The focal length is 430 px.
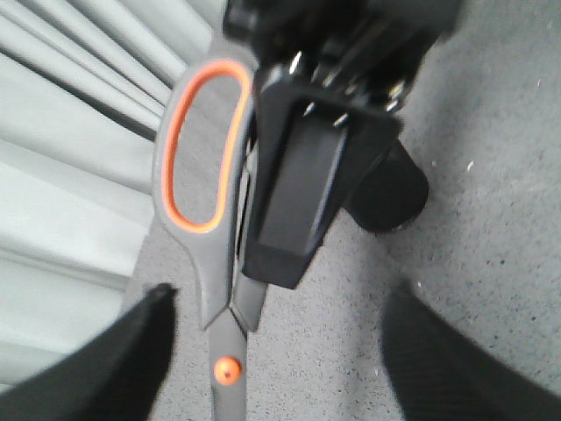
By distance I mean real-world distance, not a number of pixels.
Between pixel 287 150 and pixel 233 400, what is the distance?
9.8 cm

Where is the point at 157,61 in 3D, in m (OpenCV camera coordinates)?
(-0.199, -0.210, 0.697)

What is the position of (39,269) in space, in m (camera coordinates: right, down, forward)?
(-0.298, 0.094, 0.536)

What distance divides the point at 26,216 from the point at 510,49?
0.566 meters

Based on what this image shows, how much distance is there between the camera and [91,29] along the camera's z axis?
598mm

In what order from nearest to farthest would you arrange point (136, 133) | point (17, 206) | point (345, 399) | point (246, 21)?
1. point (246, 21)
2. point (345, 399)
3. point (17, 206)
4. point (136, 133)

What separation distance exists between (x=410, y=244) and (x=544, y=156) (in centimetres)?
13.4

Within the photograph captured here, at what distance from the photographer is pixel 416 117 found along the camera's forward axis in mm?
468

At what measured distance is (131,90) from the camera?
0.652 m

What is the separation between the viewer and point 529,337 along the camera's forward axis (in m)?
0.316

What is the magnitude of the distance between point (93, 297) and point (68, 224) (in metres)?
0.102

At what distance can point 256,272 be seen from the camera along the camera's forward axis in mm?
159

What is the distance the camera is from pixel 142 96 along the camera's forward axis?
66.8 cm

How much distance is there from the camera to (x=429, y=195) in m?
0.415

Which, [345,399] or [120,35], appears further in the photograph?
[120,35]

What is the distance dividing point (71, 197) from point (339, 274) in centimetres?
35.5

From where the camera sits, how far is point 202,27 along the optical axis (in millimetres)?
808

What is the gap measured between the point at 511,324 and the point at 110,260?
495 mm

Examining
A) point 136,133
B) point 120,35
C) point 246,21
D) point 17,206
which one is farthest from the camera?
point 136,133

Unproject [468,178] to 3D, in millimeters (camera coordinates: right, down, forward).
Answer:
(173, -13, 401)

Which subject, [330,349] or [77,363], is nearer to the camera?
[77,363]

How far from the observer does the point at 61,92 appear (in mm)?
587

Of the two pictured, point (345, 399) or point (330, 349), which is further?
point (330, 349)
